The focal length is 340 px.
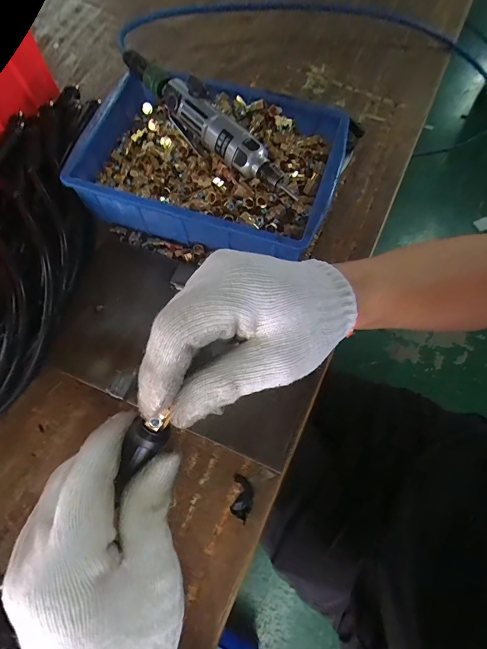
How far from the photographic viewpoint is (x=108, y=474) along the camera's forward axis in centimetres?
18.1

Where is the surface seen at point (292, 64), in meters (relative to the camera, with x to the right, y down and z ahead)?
(0.085, -0.447, 0.592)

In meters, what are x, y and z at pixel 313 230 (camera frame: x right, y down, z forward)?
(0.073, -0.099, 0.362)

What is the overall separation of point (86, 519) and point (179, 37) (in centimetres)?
74.8

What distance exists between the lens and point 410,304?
275 mm

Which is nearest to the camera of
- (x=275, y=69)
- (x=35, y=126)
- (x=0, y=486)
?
(x=0, y=486)

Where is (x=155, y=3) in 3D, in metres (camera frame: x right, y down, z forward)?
(-0.166, -0.608, 0.653)

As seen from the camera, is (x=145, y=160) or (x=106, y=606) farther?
(x=145, y=160)

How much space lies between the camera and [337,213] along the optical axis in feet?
1.541

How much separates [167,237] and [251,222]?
4.87 inches

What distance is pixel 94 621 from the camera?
155mm

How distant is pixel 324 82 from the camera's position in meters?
0.557

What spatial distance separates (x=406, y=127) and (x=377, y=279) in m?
0.449

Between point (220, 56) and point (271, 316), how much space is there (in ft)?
2.036

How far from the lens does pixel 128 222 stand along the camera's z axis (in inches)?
17.24

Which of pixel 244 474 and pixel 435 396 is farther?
pixel 435 396

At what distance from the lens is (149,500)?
7.46 inches

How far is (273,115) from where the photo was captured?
0.423 meters

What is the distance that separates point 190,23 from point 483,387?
1282mm

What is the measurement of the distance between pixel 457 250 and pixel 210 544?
1.180 ft

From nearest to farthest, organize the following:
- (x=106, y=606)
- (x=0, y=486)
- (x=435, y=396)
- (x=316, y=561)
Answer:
(x=106, y=606)
(x=0, y=486)
(x=316, y=561)
(x=435, y=396)

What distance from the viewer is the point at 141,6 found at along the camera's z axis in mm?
653

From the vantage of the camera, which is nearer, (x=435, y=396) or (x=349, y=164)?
(x=349, y=164)
